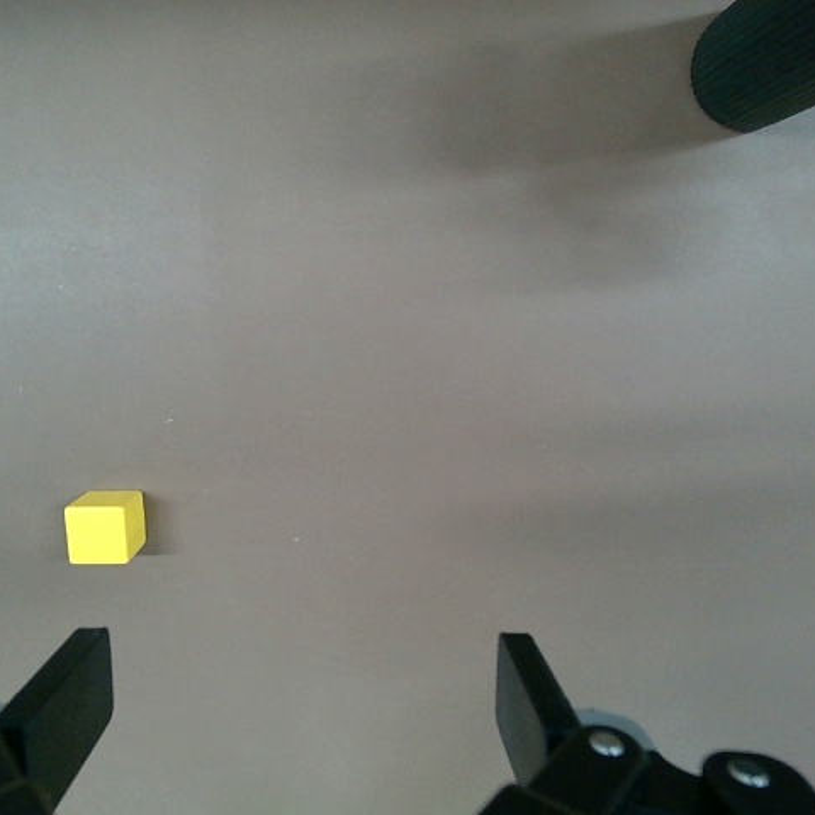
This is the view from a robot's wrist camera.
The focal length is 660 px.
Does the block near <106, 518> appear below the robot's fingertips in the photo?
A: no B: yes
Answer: A
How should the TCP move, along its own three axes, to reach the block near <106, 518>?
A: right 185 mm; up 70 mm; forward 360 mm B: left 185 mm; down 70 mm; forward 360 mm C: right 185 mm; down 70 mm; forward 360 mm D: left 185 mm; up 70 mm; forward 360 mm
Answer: B
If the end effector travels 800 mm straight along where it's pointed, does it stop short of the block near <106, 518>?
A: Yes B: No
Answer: B
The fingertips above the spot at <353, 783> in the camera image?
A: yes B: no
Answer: A
